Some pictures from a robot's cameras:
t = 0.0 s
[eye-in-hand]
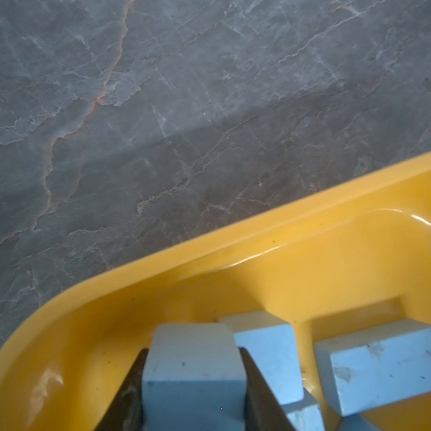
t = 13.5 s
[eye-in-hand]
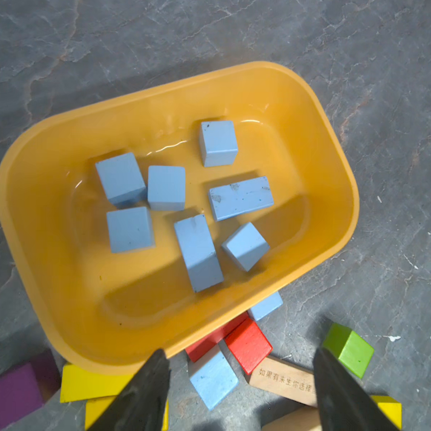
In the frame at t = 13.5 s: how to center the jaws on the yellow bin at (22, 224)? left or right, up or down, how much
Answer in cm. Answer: left by 13.6, up by 1.7
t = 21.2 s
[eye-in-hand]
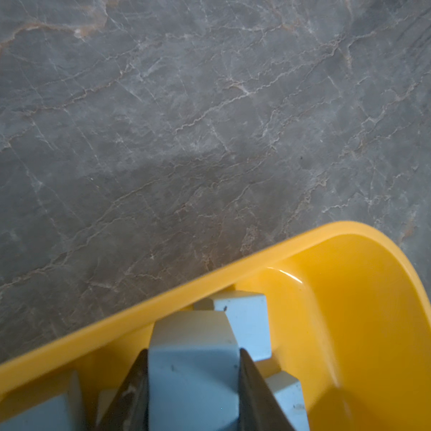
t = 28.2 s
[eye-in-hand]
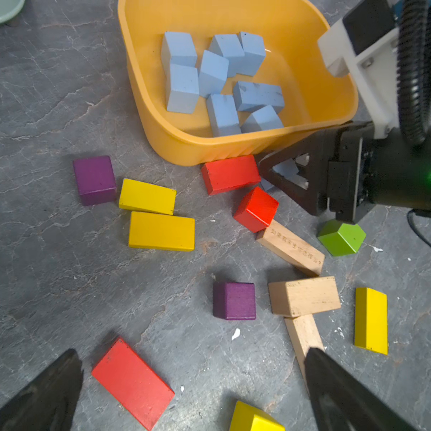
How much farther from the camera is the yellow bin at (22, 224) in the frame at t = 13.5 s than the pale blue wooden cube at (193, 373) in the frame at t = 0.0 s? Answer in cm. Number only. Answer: 7.8
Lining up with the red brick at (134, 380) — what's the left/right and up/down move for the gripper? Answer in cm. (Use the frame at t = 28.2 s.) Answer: left by 4.4, down by 9.7
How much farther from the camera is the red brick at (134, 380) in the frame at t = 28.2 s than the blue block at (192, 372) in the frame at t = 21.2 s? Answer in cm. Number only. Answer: 10.3
